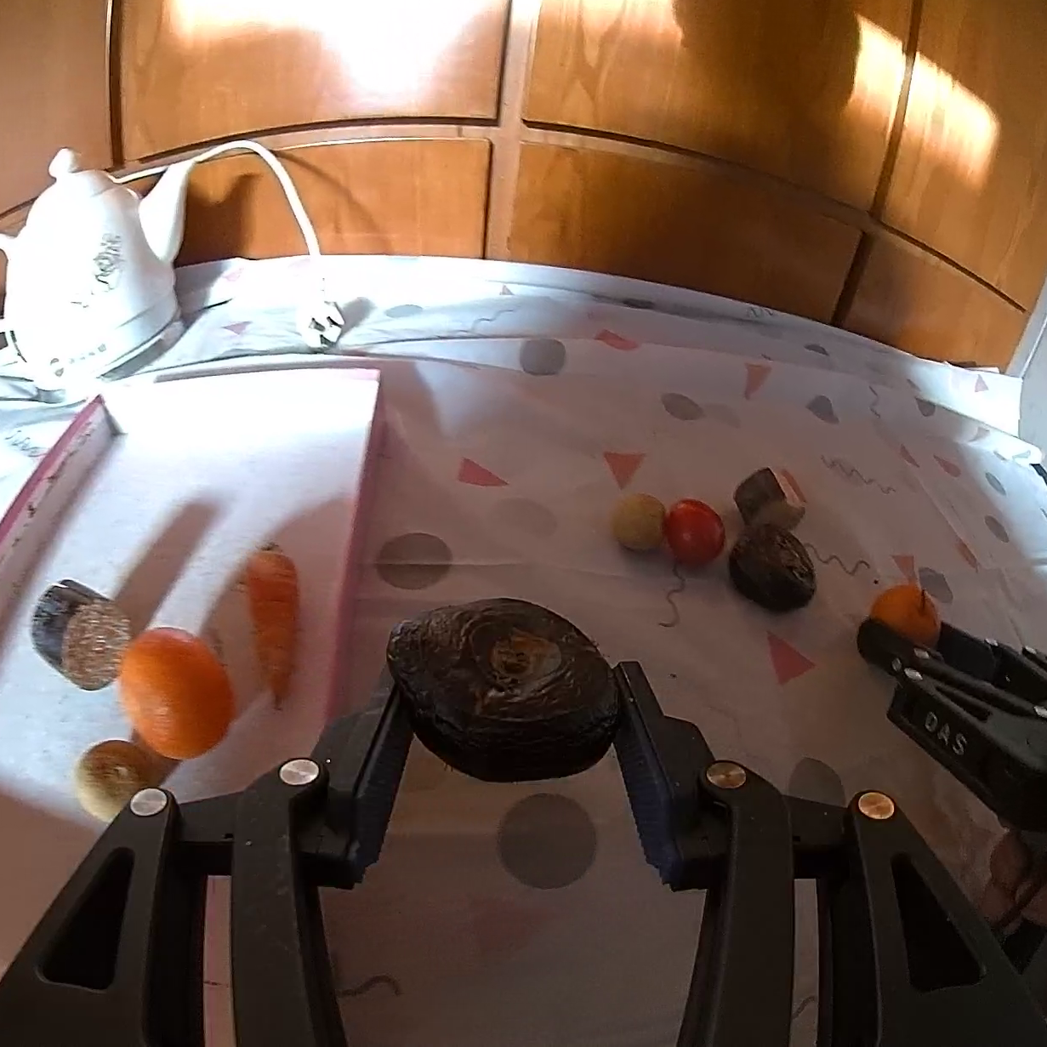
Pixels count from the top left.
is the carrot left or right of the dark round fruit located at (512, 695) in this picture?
left
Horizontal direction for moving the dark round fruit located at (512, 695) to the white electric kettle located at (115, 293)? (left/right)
left
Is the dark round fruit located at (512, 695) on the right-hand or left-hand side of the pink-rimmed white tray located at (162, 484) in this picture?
right
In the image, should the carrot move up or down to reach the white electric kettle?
up
